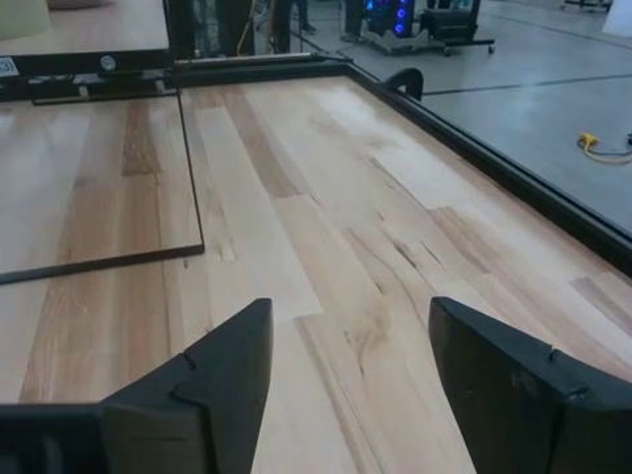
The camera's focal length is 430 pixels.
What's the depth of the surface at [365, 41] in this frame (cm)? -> Approximately 456.6 centimeters.
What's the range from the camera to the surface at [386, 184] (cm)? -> Maybe 42.5 centimeters.
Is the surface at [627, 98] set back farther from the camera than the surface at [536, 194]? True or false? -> true
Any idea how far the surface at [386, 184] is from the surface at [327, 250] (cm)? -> They're about 12.6 centimeters apart.
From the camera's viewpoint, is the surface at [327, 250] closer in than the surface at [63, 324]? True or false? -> false
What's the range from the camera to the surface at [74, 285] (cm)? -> Looks like 29.6 centimeters.
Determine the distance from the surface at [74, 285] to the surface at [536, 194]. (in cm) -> roughly 39.2 centimeters
